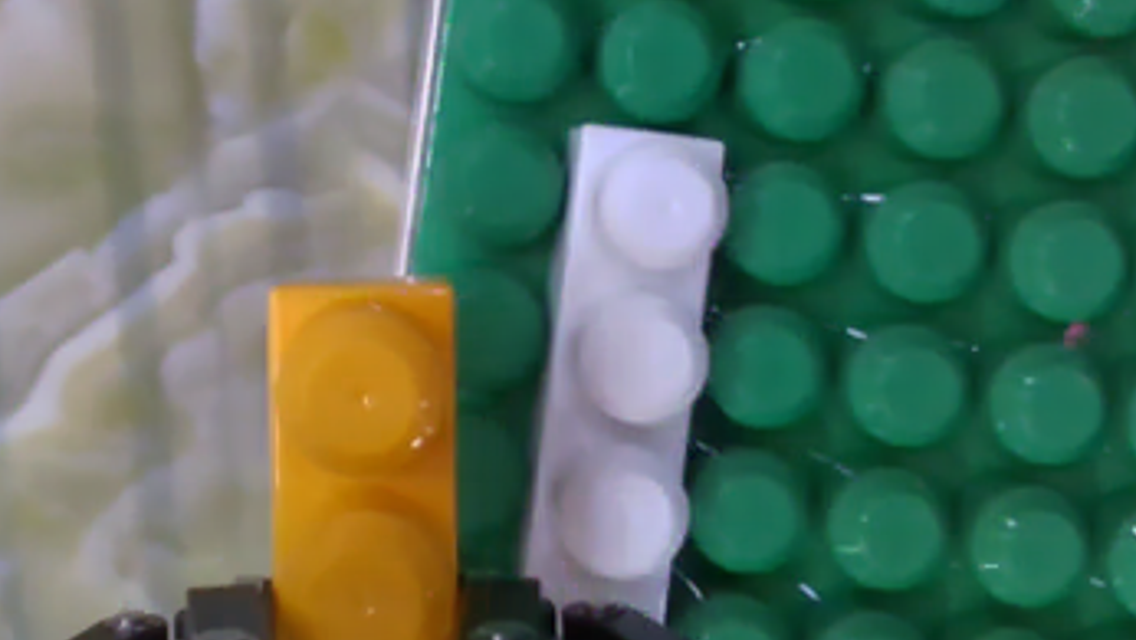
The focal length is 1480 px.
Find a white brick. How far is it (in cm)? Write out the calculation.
Pixel: (625, 372)
Opposite edges: (550, 359), (703, 380)
Apparent span = √((703 − 550)² + (380 − 359)²) = 154 px
True span ≈ 3.2 cm
Depth = focal length × true span / apparent span = 1480 × 3.2 / 154 = 30.8 cm
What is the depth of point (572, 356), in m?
0.31
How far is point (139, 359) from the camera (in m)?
0.38
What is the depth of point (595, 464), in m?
0.31
